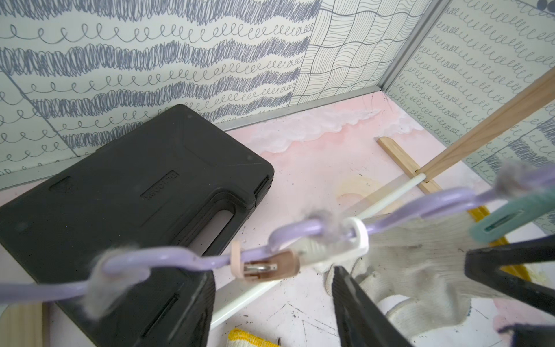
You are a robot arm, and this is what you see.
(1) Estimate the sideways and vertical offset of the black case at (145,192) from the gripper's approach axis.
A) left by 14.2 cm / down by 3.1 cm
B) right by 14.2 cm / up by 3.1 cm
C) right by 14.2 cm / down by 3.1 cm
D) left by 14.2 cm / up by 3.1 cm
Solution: A
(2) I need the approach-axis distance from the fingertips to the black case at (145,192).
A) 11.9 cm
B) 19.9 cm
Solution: A
